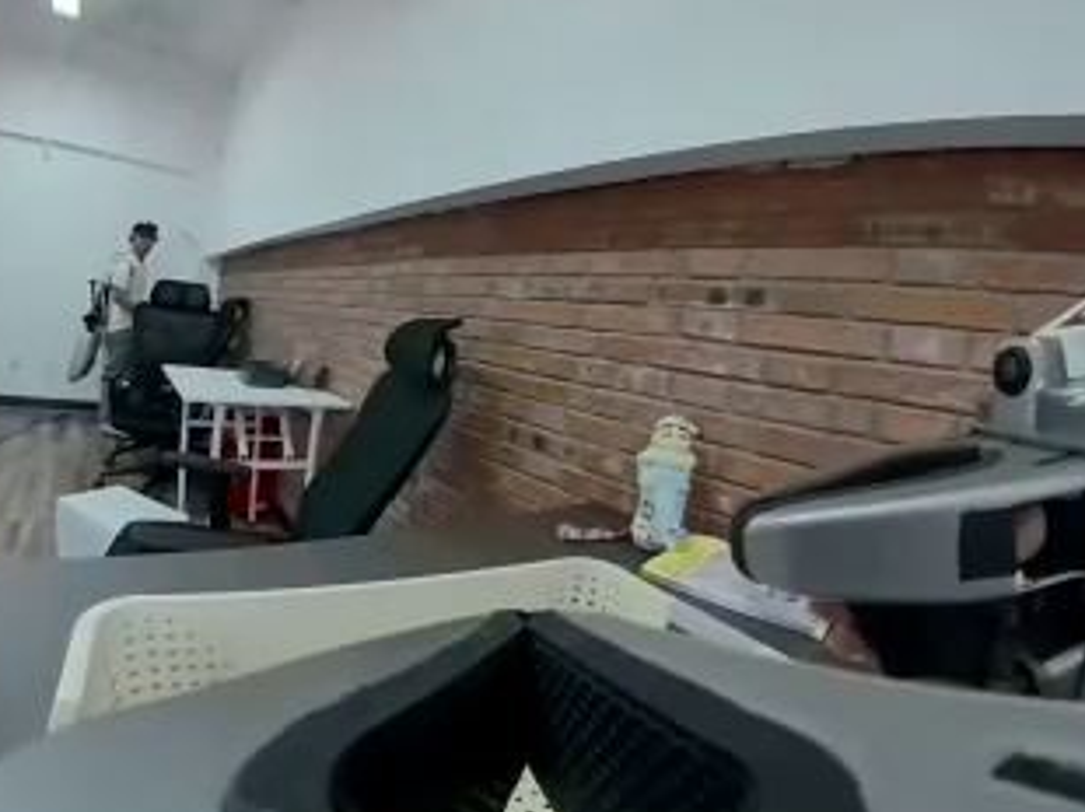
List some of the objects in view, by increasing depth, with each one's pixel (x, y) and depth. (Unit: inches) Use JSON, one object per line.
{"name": "light blue bottle", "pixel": [666, 467], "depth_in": 32.5}
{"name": "black office chair", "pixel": [404, 411], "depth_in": 47.3}
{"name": "white table", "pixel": [211, 397], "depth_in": 66.0}
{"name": "black office chair", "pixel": [180, 323], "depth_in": 111.0}

